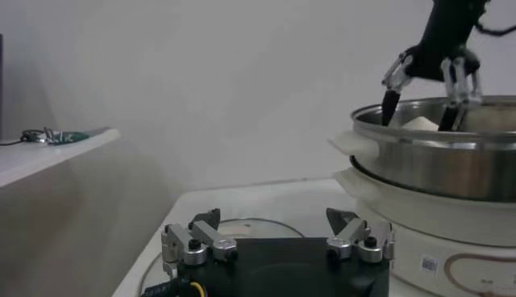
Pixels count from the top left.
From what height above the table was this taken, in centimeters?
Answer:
The camera is at 30.2 centimeters.
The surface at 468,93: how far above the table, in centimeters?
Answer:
Its height is 25.4 centimeters.
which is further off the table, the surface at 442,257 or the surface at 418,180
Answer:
It's the surface at 418,180.
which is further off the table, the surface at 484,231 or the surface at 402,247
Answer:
It's the surface at 484,231.
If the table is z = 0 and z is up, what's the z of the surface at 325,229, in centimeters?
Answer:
Its height is 0.0 centimeters.
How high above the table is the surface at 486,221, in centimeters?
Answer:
Its height is 12.9 centimeters.
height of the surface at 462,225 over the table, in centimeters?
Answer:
Its height is 11.9 centimeters.
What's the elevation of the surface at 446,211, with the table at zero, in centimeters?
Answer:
Its height is 13.4 centimeters.
